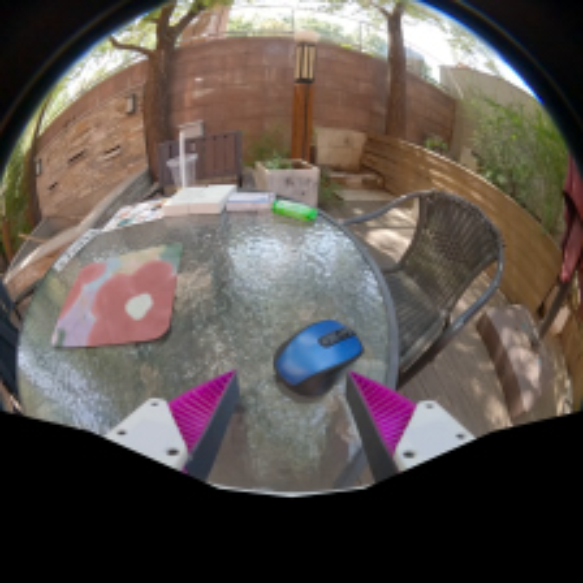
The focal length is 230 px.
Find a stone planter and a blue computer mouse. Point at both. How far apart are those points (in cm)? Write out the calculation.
Stone planter: pixel (300, 183), depth ≈ 163.5 cm
Blue computer mouse: pixel (313, 357), depth ≈ 19.8 cm
Offset across the image ≈ 89.5 cm
Depth offset = 163.5 − 19.8 = 143.7 cm
Straight-line distance = √(offset across the image² + depth offset²) = √(89.5² + 143.7²) = 169.3 cm
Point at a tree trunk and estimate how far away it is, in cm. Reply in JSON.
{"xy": [396, 126], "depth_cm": 233.0}
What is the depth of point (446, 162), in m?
1.746
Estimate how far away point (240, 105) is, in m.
2.272
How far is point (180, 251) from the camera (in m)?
0.354
